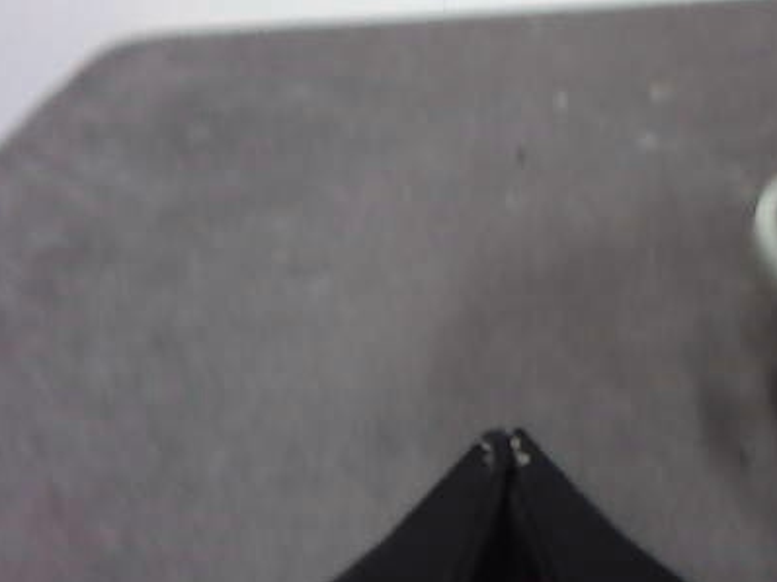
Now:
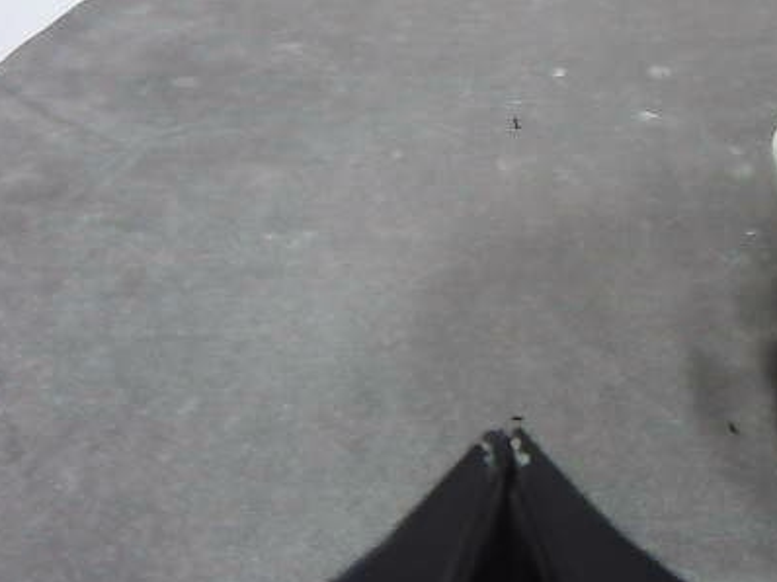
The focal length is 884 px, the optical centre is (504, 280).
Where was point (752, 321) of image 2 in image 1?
[757, 346]
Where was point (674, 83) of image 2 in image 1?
[675, 105]
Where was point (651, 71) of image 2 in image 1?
[652, 94]
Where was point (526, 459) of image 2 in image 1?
on the gripper
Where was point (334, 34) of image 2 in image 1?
[341, 70]
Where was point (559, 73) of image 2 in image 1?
[562, 101]
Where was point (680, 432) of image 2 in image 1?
[688, 467]
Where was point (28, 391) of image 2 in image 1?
[65, 451]
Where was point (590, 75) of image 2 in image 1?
[592, 101]
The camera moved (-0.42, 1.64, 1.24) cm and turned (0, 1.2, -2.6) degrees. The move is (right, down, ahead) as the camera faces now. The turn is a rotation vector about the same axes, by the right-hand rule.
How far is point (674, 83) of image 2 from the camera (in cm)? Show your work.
Same point in image 1: (675, 105)
Lens distortion: small
Corrected for the turn = (675, 105) rotated by (0, -1.2, 2.6) degrees = (664, 113)
Disparity in y = 113 - 83 = 30 px
Pixels from centre = 113 - 280 = -167 px
Depth = (focal length * move down - pixels from centre * move ahead) / disparity = (884 * 1.64 - (-167) * 1.24) / 30 = (1449.76 - (-207.08)) / 30 = 1656.84 / 30 = 55.2 cm
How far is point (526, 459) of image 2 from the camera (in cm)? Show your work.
Same point in image 1: it moves with the camera, so can't triangulate
Depth by eye ~ 11.8 cm
